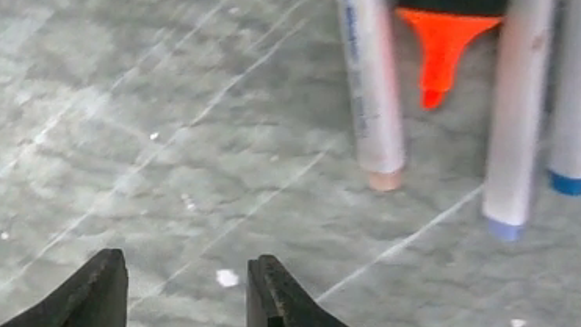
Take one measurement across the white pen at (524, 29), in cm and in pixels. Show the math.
Physical span ≈ 1.3 cm
Opposite edges: (502, 26), (552, 33)
Span in the image = √((552 - 502)² + (33 - 26)²) = 50 px
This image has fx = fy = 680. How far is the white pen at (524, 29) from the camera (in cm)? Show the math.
Depth = focal length · physical span / span in the image = 680 · 1.3 / 50 = 17.7 cm
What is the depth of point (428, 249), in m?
0.217
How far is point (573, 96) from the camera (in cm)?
18.4
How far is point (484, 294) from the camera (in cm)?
22.2
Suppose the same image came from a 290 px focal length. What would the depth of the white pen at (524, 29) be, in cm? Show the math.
Depth = focal length · physical span / span in the image = 290 · 1.3 / 50 = 7.5 cm
